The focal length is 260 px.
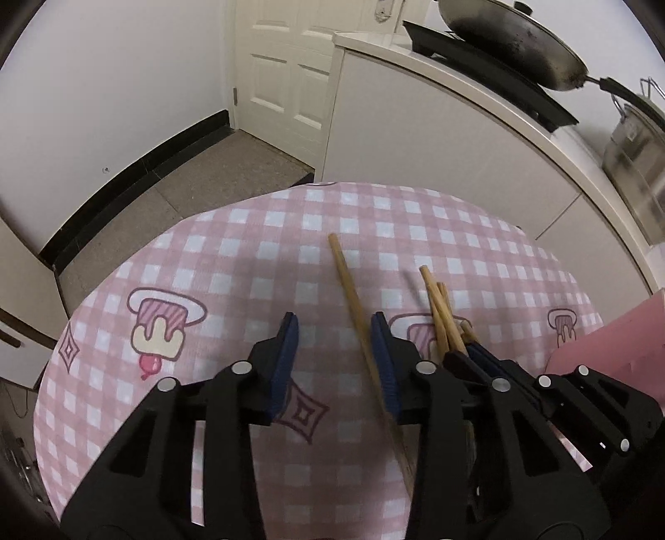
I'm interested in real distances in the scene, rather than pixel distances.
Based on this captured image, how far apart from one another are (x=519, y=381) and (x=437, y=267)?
9.2cm

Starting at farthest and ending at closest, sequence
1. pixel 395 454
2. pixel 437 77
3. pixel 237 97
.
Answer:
pixel 237 97 > pixel 437 77 > pixel 395 454

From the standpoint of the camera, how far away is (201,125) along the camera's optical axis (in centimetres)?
118.9

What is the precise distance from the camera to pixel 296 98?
981mm

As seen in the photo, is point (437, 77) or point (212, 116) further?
point (212, 116)

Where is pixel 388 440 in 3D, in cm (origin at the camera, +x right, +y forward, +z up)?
(2.6, 10.1, -9.1)

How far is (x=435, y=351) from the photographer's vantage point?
0.422 ft

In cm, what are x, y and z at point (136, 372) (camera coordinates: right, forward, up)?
(-10.5, 9.5, -6.2)

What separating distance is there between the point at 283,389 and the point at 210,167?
1.334 meters

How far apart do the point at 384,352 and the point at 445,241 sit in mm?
110

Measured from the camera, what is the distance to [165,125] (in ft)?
3.282

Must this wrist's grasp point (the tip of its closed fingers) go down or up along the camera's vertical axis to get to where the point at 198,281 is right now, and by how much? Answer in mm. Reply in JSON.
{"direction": "up", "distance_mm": 21}

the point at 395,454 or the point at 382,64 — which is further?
the point at 382,64

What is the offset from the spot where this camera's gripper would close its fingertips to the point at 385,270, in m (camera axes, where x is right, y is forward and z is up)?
(0.030, 0.021, 0.026)

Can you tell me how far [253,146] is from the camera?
4.166ft

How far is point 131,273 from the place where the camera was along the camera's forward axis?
12.3 cm

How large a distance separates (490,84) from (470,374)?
37.1 centimetres

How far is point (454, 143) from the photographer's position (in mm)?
292

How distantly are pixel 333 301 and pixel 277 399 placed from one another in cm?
7.1

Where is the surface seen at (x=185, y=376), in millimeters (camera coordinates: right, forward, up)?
(-74, 102, -60)

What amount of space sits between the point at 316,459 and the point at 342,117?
0.422m

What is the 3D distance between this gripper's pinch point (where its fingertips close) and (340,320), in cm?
0.4

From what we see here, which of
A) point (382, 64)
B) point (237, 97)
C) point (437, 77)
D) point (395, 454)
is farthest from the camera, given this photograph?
point (237, 97)

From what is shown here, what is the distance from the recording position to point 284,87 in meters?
0.962

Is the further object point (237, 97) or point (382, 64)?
point (237, 97)

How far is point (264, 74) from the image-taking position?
0.957m

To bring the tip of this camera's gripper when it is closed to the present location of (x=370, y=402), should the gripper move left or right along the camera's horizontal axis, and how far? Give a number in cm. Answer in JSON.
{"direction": "right", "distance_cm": 1.8}
